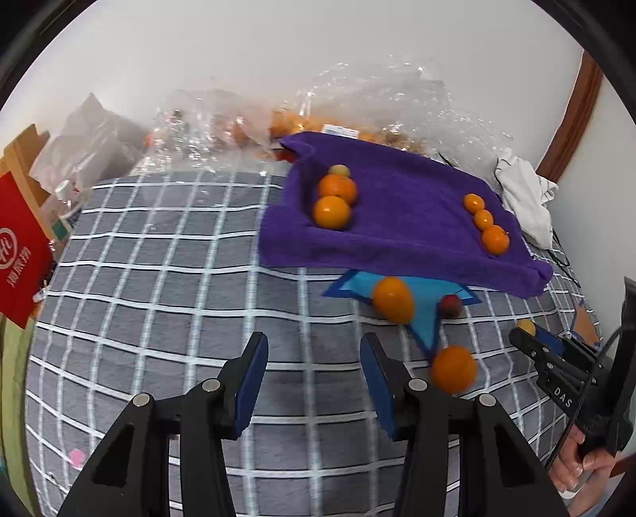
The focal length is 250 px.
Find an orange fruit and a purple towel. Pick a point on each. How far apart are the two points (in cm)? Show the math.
Orange fruit: at (394, 302), depth ≈ 18.4 cm
Purple towel: at (412, 225), depth ≈ 26.9 cm
Offset across the image ≈ 9.6 cm
Depth offset = 26.9 - 18.4 = 8.5 cm
Total distance = √(offset across the image² + depth offset²) = √(9.6² + 8.5²) = 12.8 cm
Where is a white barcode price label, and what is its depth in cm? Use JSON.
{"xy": [332, 130], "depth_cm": 34.1}
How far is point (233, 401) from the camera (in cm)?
6.9
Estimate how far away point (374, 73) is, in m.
0.308
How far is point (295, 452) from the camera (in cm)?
12.8
